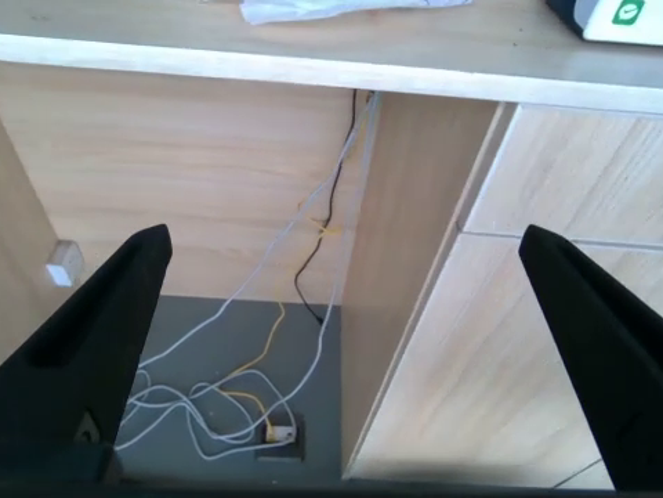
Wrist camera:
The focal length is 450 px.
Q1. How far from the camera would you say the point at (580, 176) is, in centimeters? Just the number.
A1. 34.6

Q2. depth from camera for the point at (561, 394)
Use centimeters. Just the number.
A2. 63.4

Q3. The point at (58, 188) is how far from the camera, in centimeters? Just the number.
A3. 109.0

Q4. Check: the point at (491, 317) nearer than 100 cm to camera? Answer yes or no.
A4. yes

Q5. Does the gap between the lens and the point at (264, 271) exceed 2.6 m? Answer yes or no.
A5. no

